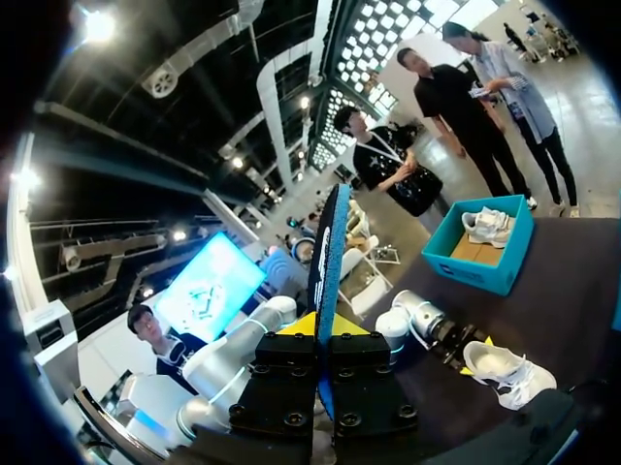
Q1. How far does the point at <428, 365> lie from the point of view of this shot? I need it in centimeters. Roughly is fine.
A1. 48 centimeters from the camera.

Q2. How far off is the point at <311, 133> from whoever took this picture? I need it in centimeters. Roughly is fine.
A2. 699 centimeters or so.

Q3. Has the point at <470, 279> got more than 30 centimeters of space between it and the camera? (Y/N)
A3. Y.

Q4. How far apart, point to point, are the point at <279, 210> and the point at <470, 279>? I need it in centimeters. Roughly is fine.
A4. Looks like 710 centimeters.

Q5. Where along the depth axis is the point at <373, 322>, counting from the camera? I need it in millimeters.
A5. 897 millimeters.

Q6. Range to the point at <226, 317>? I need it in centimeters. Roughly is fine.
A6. Estimated at 161 centimeters.

